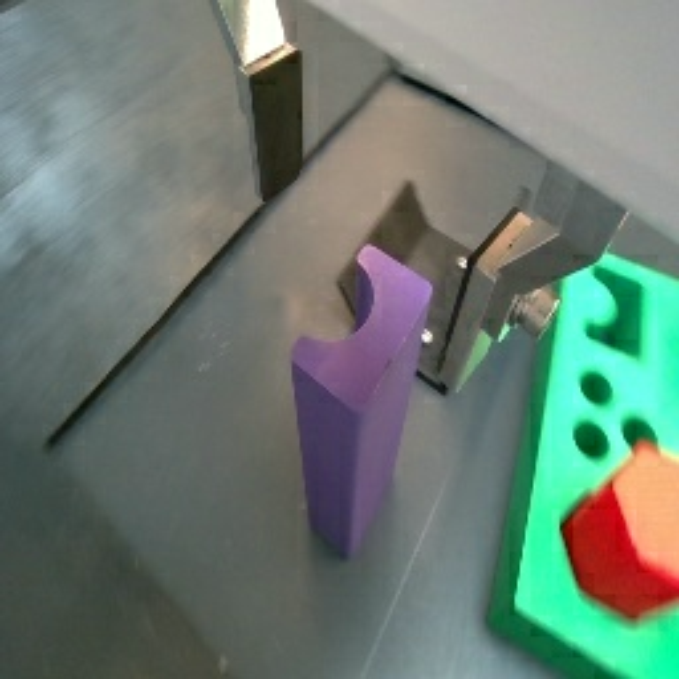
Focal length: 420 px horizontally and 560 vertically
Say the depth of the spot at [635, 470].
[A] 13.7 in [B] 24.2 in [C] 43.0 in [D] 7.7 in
D
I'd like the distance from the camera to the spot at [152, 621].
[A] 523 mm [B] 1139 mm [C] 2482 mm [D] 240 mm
D
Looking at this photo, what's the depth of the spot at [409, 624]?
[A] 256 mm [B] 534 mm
A
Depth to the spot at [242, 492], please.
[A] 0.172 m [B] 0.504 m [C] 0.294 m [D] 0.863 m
C
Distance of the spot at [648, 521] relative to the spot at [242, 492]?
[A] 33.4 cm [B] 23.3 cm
B
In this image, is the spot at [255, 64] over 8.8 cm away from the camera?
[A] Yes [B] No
A
